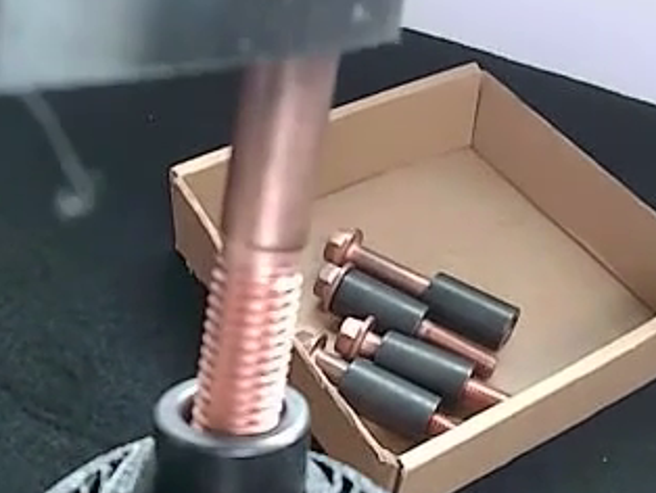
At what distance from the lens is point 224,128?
505mm

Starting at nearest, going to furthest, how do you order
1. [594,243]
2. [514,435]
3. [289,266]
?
1. [289,266]
2. [514,435]
3. [594,243]

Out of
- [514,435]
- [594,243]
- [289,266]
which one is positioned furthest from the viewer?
[594,243]

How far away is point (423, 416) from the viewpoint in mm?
352

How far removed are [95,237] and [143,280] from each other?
0.038 meters

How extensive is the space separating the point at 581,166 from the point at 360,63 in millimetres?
168

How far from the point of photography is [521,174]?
45.8 centimetres

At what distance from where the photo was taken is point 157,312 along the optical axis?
0.404 m

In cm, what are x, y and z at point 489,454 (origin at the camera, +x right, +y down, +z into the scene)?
(5.8, 7.4, 34.0)

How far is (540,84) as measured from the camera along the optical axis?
1.800ft

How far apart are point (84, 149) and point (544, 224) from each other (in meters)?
0.230

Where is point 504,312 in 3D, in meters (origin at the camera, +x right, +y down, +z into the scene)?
(0.070, 0.026, 0.384)

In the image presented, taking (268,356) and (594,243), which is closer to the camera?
(268,356)

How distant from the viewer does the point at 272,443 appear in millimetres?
114

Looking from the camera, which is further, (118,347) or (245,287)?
(118,347)

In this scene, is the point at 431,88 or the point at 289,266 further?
the point at 431,88

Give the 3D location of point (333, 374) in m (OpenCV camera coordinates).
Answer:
(0.002, 0.050, 0.368)

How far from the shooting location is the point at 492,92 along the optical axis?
0.463m

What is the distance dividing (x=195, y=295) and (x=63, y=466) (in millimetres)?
101

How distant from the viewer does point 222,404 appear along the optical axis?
11.4 centimetres

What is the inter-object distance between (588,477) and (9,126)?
0.333 meters

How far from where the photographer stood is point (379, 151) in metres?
0.461

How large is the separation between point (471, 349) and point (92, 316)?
0.521 ft
